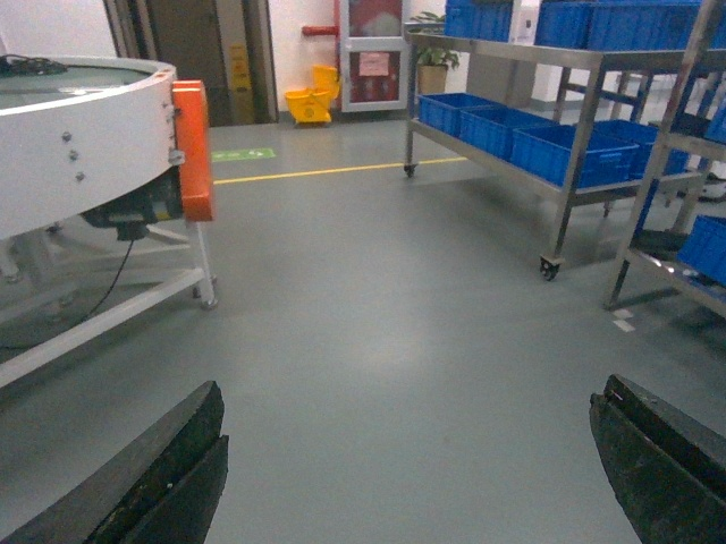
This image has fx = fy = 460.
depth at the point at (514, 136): 2.044 m
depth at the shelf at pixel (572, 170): 1.721 m
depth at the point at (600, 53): 1.514 m
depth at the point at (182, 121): 1.352 m
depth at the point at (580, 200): 1.799 m
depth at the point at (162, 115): 1.272 m
